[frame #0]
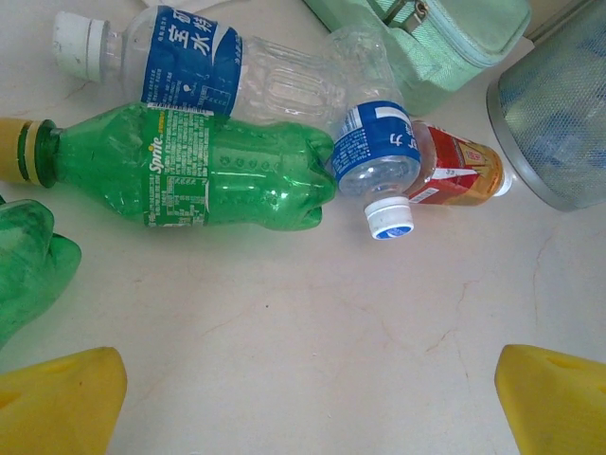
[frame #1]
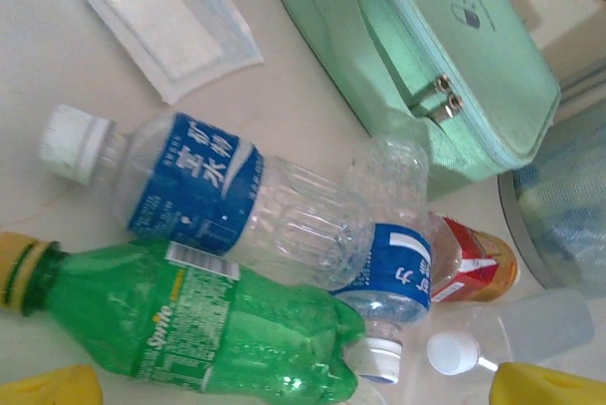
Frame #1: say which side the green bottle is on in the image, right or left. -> left
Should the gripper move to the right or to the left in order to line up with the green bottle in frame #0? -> left
